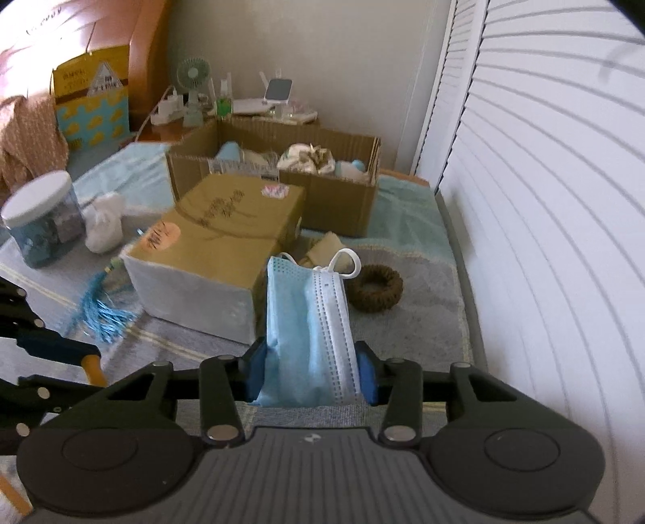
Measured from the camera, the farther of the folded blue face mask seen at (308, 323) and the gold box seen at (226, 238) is the gold box.
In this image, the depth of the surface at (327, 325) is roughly 131 millimeters.
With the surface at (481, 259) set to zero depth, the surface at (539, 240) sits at -98 millimeters.
